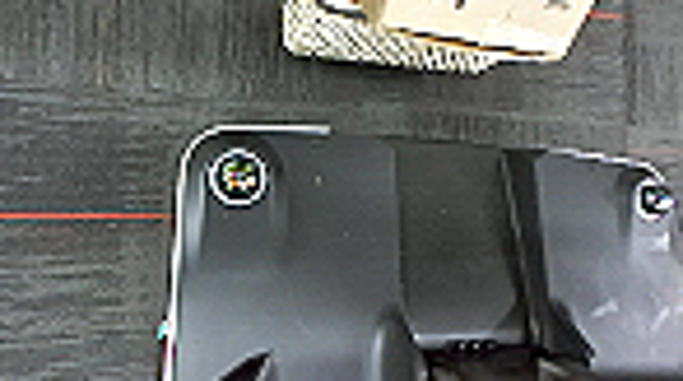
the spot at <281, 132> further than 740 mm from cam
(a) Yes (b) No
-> b
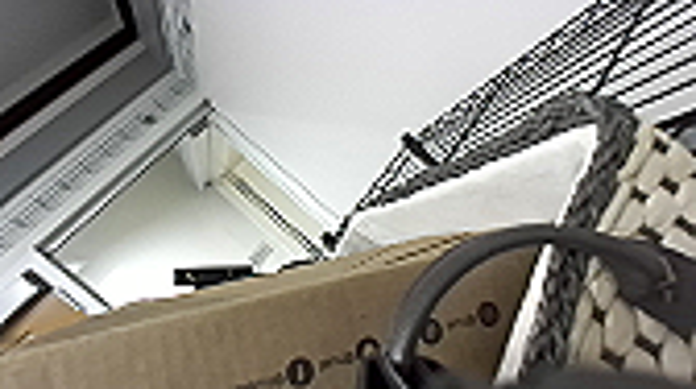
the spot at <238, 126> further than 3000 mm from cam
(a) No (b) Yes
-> a
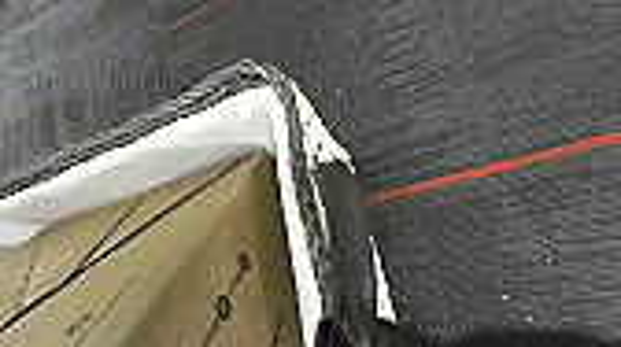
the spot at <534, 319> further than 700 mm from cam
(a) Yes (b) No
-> b
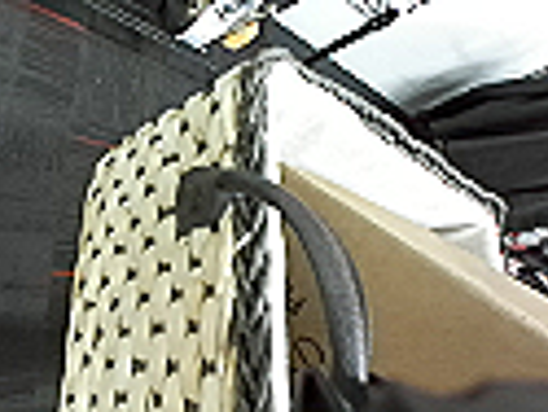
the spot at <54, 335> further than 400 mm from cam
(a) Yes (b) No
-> a
